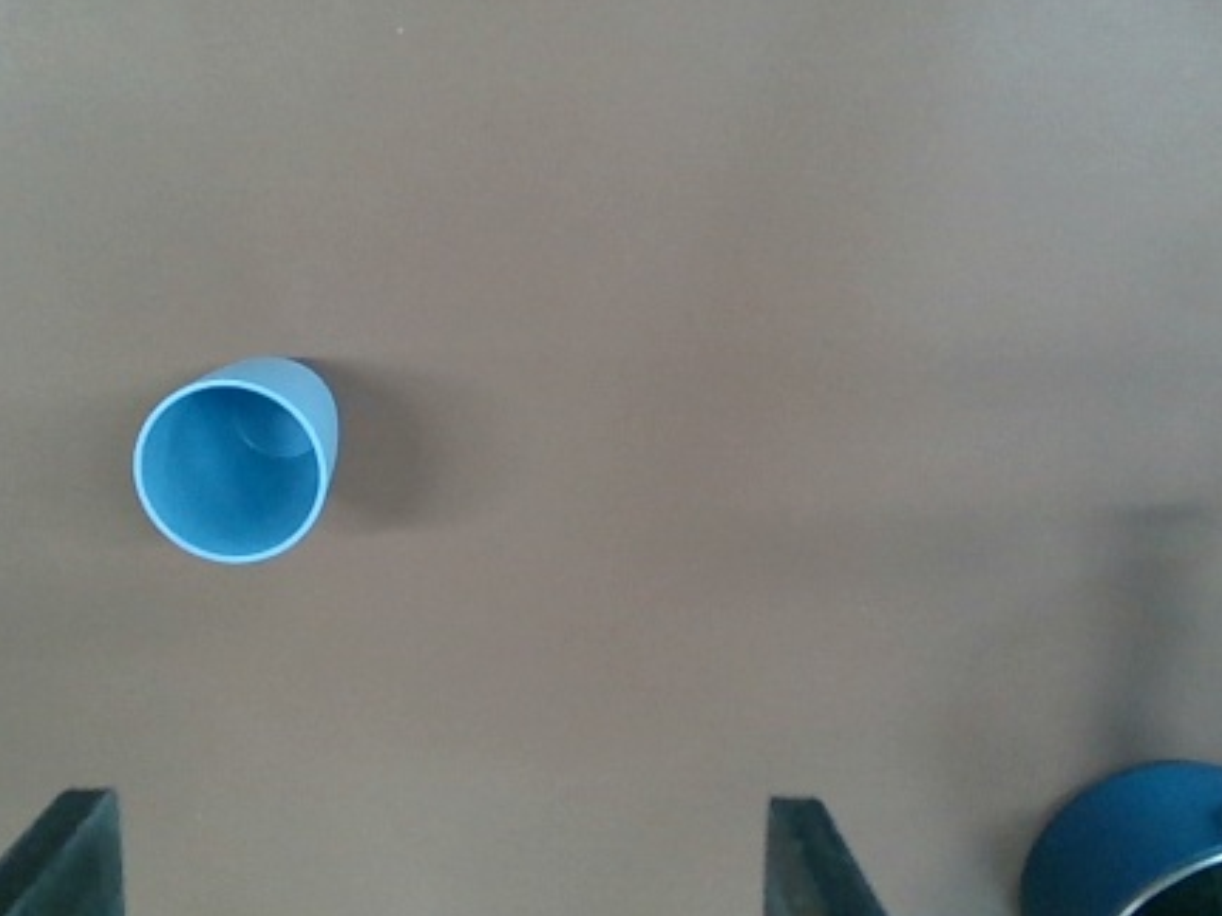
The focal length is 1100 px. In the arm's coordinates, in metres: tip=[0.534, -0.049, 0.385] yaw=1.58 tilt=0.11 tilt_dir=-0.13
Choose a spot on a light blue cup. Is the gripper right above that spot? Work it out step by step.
Light blue cup: at (239, 449)
Where the gripper would land: (507, 367)
Offset right in the image: about -0.133 m
Offset up in the image: about -0.038 m
Image right, in the arm's axes = (cos(yaw), sin(yaw)) = (cos(1.58), sin(1.58)) = (-0.009, 1.000)
Image up, in the arm's axes = (-sin(yaw), cos(yaw)) = (-1.000, -0.009)
Move = offset right * image right + offset up * image up = -0.133 * (-0.009, 1.000) + (-0.038) * (-1.000, -0.009) = (0.039, -0.133) m
Target = tip + move = (0.534, -0.049) + (0.039, -0.133) = (0.573, -0.182) m
Length of the move = sqrt(0.039^2 + (-0.133)^2) = 0.139 m
Lined up (within 0.02 m)? 0.139 >= 0.02, so no
